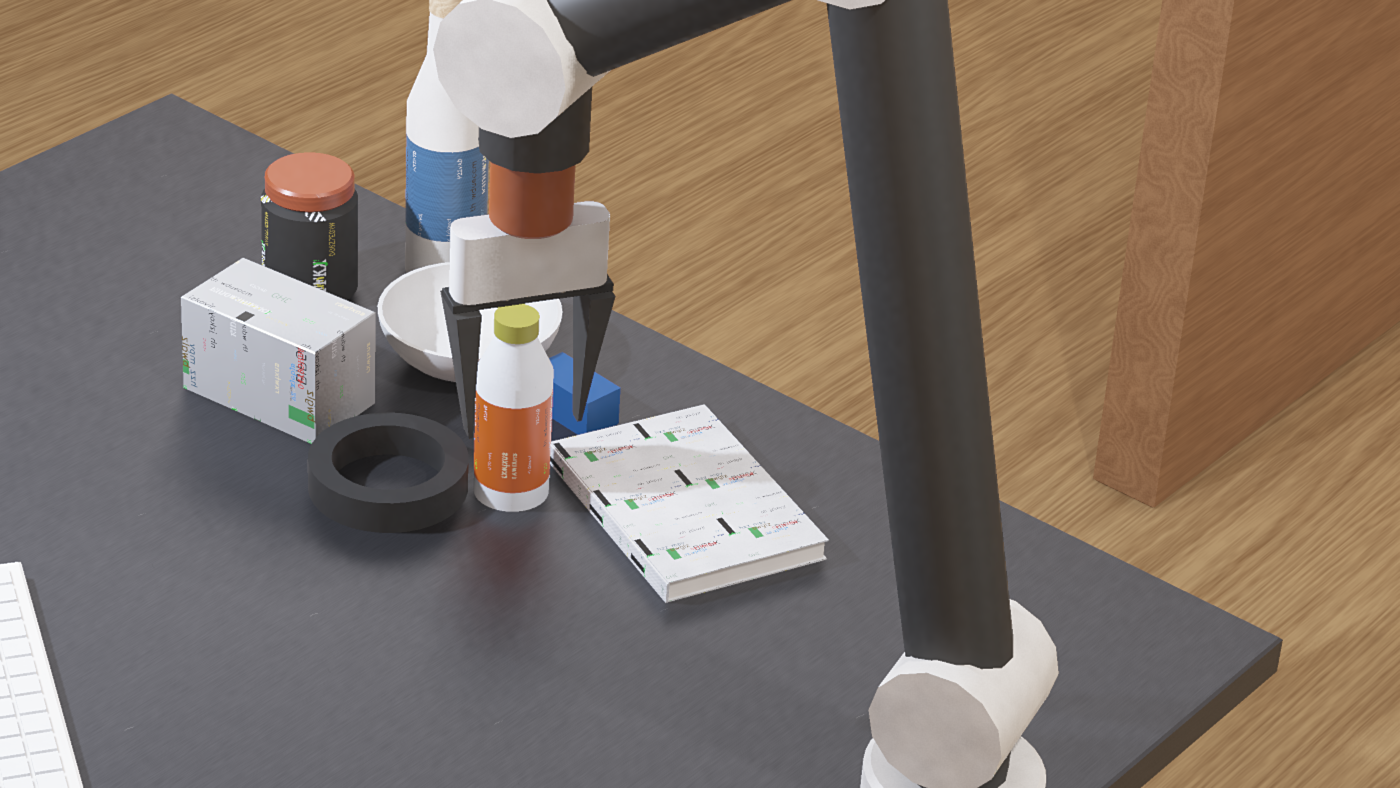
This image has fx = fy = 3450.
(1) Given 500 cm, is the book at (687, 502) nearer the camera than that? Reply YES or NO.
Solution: YES.
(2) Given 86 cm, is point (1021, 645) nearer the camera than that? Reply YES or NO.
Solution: NO.
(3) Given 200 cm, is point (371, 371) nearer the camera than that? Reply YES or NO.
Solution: NO.
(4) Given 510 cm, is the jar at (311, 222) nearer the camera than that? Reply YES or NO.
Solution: YES.
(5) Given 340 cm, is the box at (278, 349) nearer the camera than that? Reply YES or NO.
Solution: YES.
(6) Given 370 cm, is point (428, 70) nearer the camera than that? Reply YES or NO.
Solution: YES.
